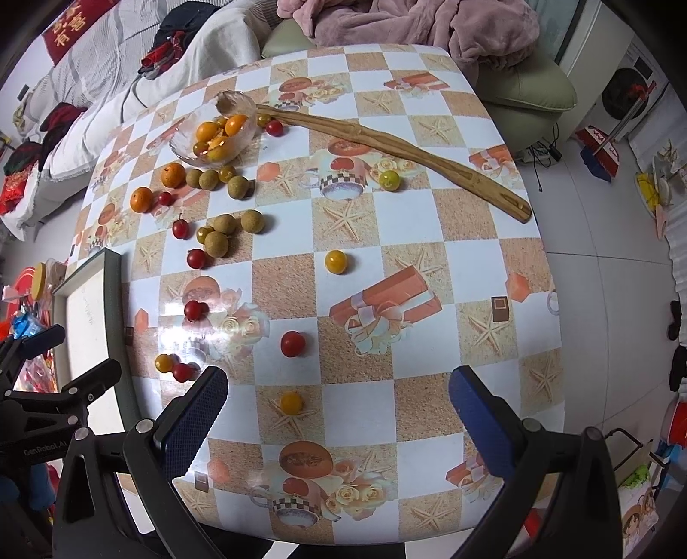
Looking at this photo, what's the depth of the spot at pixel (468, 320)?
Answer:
around 22.9 cm
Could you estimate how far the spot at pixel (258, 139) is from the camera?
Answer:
around 30.2 cm
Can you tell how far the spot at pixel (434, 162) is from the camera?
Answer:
around 25.6 cm
